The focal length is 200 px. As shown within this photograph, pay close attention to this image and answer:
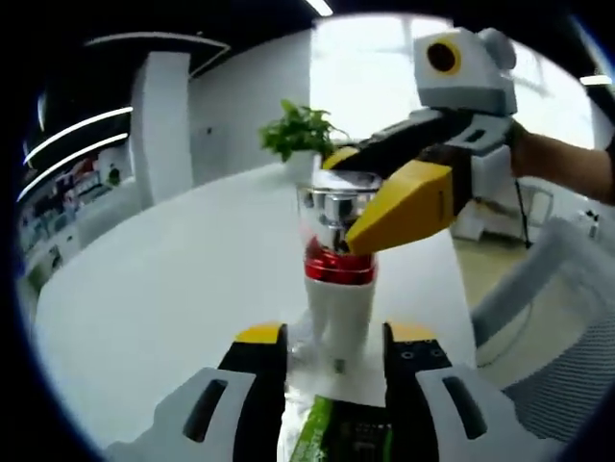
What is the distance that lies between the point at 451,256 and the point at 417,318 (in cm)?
16.7

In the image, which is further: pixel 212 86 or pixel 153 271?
pixel 212 86

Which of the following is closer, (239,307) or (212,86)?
(239,307)

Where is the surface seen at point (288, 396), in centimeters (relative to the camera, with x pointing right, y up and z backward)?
(-3.3, -13.6, -13.4)

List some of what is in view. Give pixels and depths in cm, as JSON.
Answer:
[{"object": "white bottle", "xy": [338, 303], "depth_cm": 10.2}, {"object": "white table", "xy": [163, 318], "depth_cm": 19.6}]

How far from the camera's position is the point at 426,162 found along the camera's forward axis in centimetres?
7.4

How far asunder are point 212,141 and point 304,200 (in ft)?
10.153

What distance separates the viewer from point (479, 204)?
4.962ft

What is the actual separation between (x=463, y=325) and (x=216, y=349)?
0.281 meters

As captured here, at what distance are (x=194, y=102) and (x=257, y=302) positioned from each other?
11.313 feet

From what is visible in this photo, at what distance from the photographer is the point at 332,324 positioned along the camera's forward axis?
110 millimetres

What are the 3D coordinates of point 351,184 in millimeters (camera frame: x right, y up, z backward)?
(11, 24, -92)

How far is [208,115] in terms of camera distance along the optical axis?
2190 mm

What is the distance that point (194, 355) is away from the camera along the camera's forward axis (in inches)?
6.28

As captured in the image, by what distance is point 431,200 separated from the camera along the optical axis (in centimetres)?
6.8

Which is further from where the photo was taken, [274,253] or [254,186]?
[254,186]

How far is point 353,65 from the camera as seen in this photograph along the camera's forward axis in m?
1.604

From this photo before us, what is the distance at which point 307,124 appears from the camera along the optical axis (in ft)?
2.637
